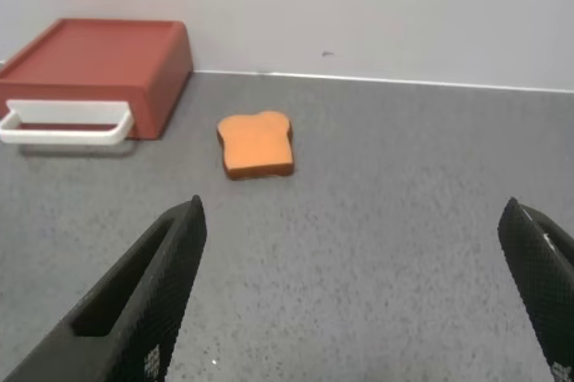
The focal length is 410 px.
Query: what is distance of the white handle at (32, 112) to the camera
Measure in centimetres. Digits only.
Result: 50.5
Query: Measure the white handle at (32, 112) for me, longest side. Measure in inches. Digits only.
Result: 6.1
